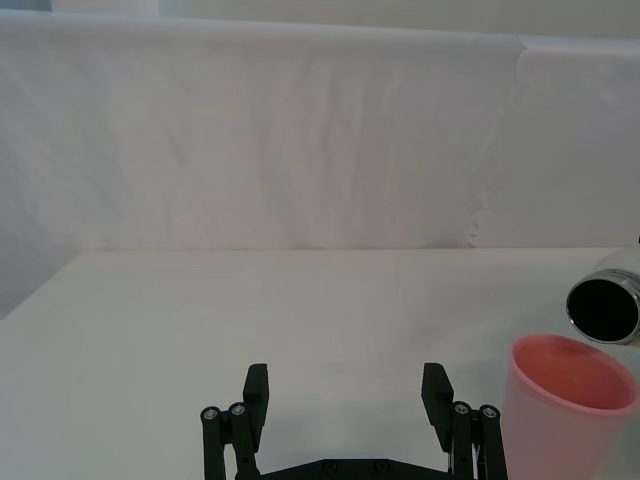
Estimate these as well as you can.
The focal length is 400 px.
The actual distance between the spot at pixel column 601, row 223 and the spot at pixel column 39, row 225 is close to 34.2 inches.
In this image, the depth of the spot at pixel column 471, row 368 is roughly 15.3 inches.
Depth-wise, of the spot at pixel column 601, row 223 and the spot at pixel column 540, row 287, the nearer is the spot at pixel column 540, row 287.
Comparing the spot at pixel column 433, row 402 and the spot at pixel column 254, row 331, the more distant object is the spot at pixel column 254, row 331.
